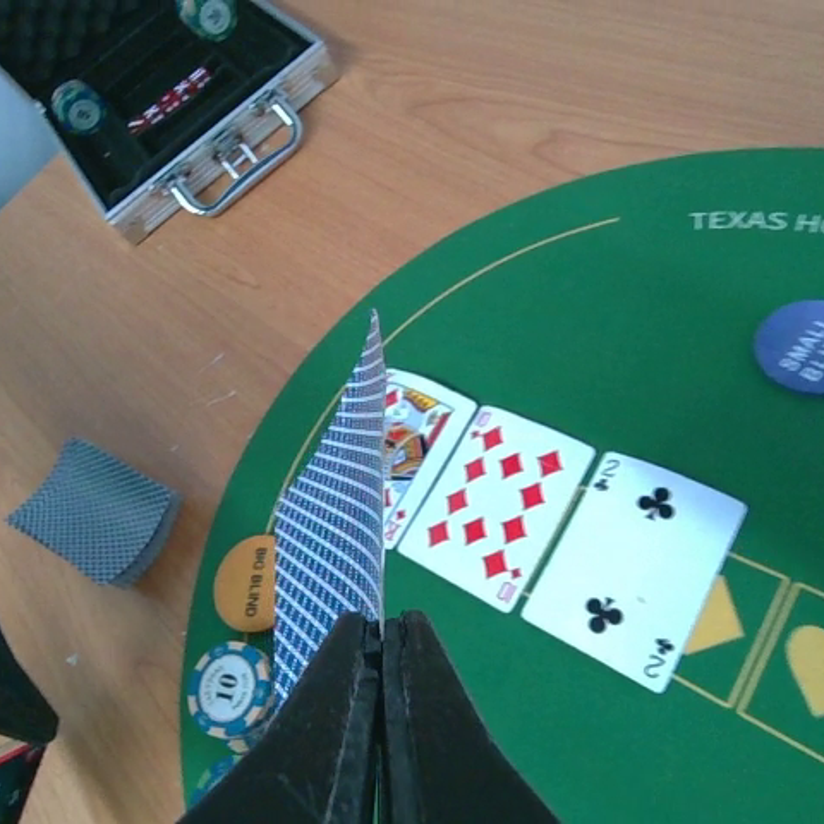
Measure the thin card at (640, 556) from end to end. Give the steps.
True span ~ 8.4 cm
Edges: (591, 654), (681, 476)
Apparent span = sqrt((681 - 591)**2 + (654 - 476)**2) = 199 px
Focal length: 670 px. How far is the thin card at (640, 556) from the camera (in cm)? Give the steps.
Depth = focal length * true span / apparent span = 670 * 8.4 / 199 = 28.3 cm
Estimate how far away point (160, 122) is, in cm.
54.1
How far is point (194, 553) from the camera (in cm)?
36.5
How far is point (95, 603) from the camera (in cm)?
37.5
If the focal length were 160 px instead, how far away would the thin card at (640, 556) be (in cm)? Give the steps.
Depth = focal length * true span / apparent span = 160 * 8.4 / 199 = 6.8 cm
